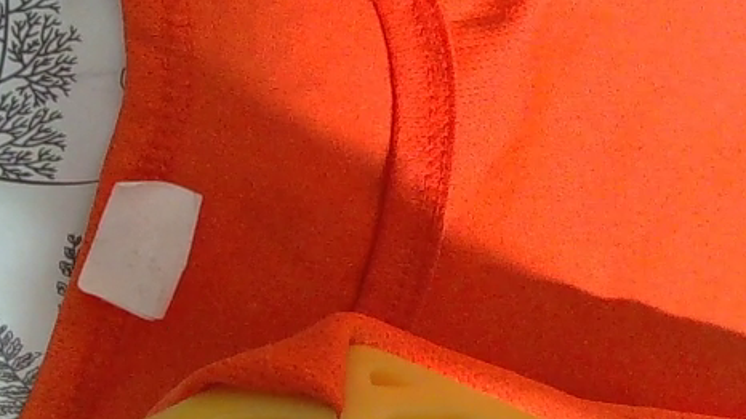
Q: After a quarter turn clockwise, is the white label seen at [140, 248] above or below the collar seen at [409, 69]?
A: above
Q: If a horizontal line swept up the image from its bottom edge, which would it touch first, the collar seen at [409, 69] or the white label seen at [140, 248]?
A: the white label
Q: If the arm adds an item to the left end of the row formed by the white label seen at [140, 248] and the collar seen at [409, 69], which one does it go next to, the white label seen at [140, 248] or the collar seen at [409, 69]?
A: the white label
